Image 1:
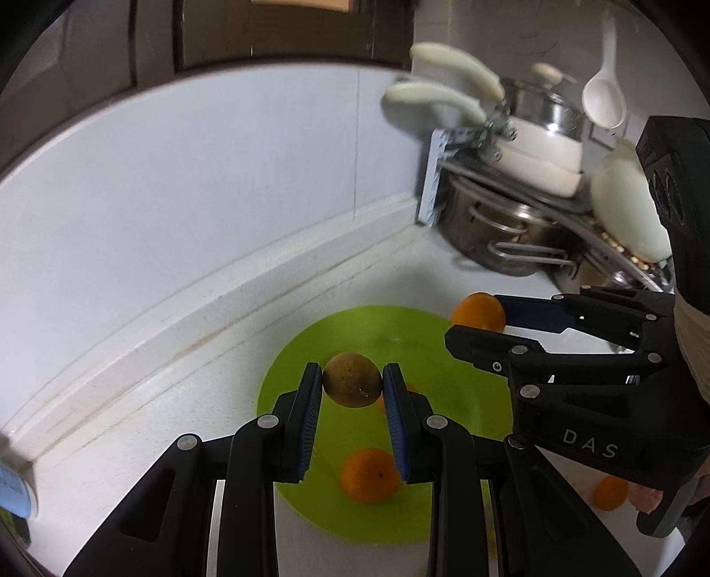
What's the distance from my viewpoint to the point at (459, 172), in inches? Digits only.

12.7

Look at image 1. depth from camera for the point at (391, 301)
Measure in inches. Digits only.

12.5

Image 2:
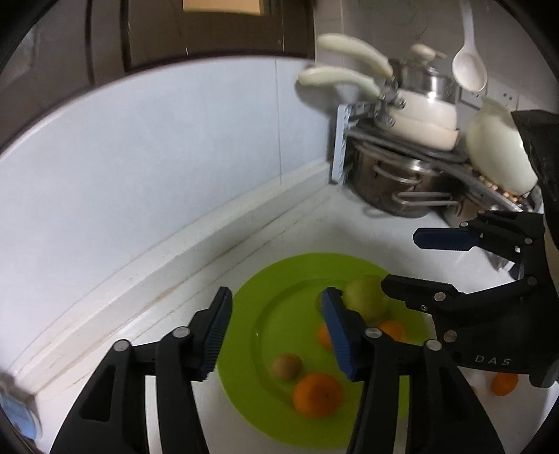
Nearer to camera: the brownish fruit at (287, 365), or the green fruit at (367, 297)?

brownish fruit

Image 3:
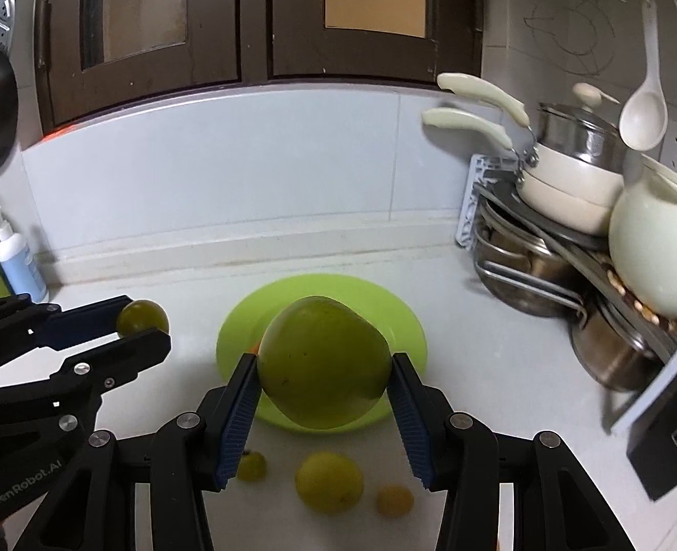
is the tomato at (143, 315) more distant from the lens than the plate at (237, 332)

no

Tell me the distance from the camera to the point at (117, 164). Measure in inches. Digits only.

13.7

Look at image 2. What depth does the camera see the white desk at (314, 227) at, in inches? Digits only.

13.3

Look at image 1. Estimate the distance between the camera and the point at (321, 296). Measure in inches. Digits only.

12.6

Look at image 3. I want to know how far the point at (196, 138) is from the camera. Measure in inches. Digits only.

14.3

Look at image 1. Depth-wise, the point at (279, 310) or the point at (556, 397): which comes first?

point at (556, 397)

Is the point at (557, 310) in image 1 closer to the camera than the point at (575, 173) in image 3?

yes

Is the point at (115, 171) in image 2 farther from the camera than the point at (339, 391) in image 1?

yes

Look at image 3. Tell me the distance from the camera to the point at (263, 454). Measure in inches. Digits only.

9.4

